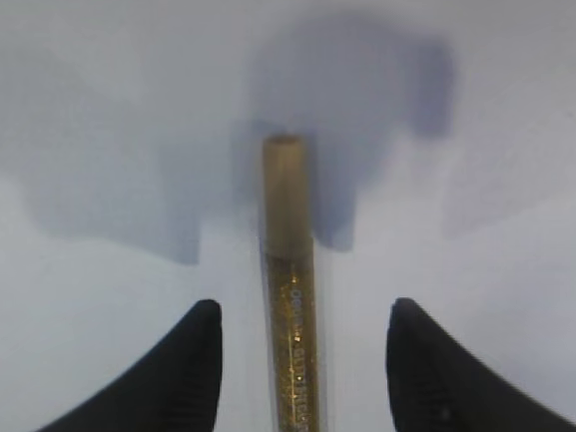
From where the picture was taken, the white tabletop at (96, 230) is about 0.14 meters away.
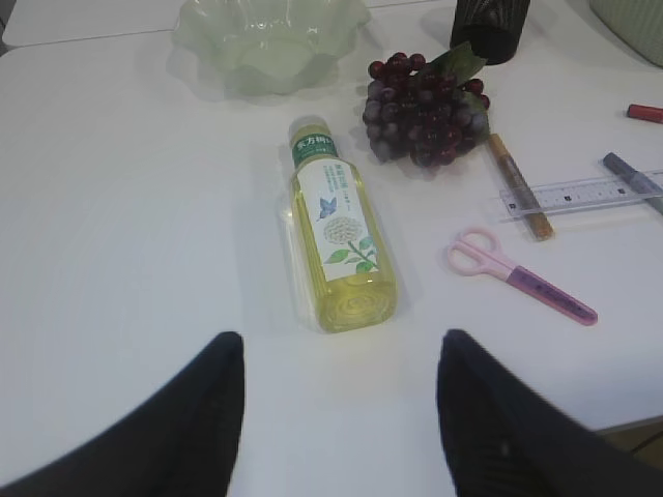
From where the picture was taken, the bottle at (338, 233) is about 0.37 meters away.
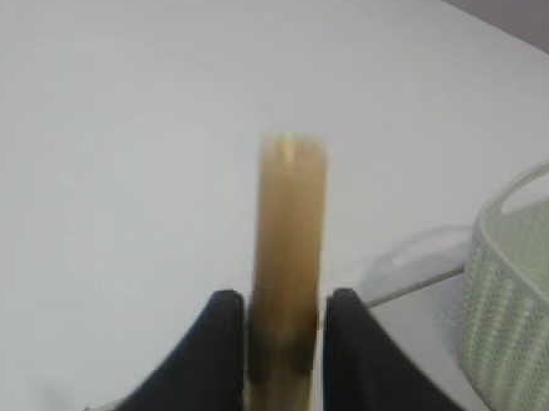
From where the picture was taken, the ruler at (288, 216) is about 0.10 meters away.
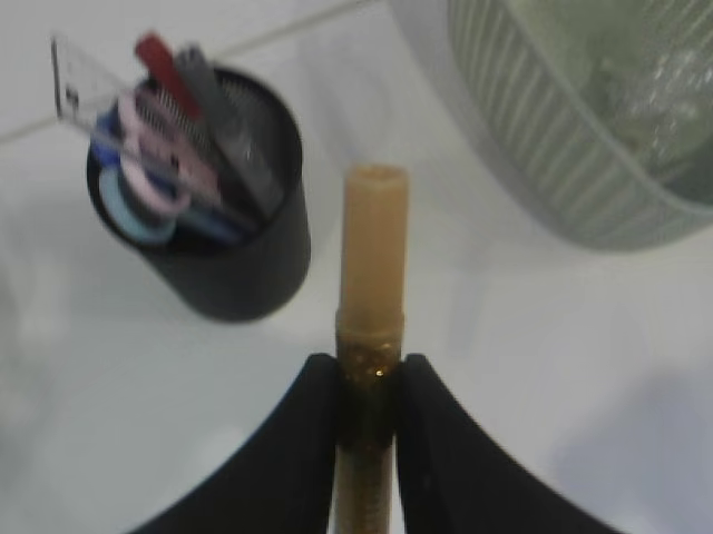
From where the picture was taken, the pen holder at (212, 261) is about 0.21 meters away.
